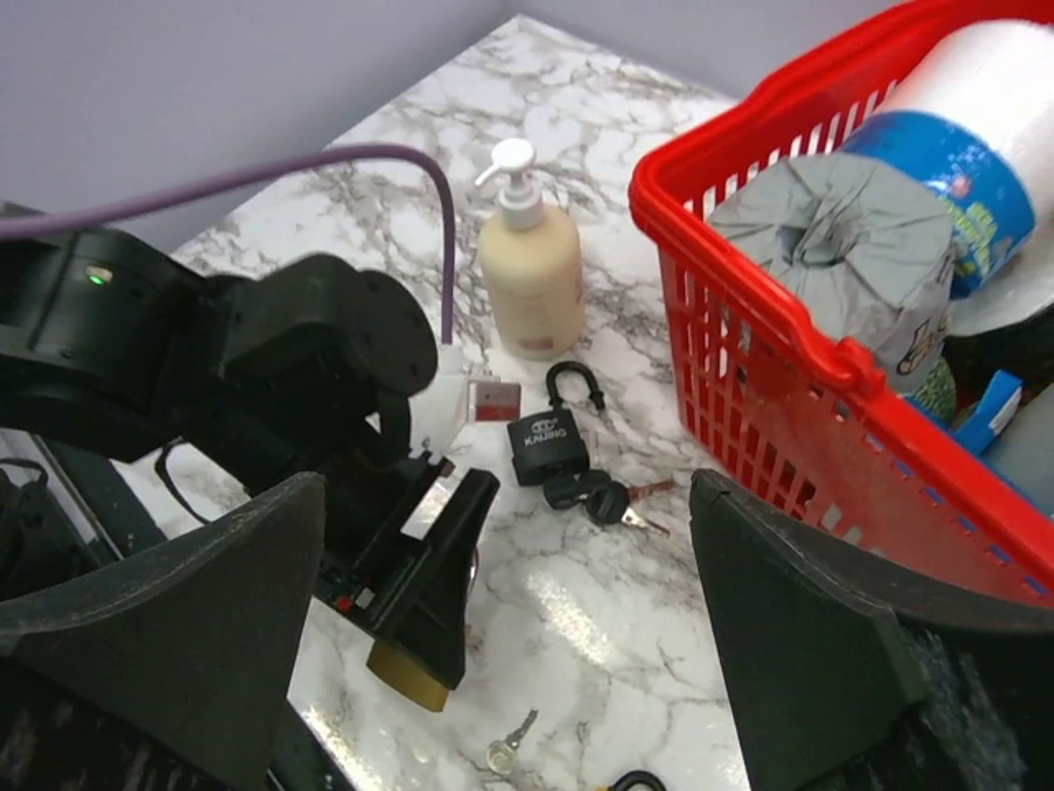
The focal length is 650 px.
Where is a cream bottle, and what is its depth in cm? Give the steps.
Position in the image: (529, 243)
Opposite edges: (478, 252), (580, 246)
Apparent size = sqrt((580 - 478)^2 + (252 - 246)^2) = 102 px
Real size ≈ 7.5 cm
Distance from the camera = focal length * real size / apparent size = 650 * 7.5 / 102 = 47.8 cm
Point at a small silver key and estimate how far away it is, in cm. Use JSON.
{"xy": [503, 750], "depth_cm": 40.6}
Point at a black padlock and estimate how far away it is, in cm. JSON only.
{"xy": [547, 444], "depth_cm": 48.5}
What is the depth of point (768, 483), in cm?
42.7
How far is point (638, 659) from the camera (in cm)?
42.5
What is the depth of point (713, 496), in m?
0.128
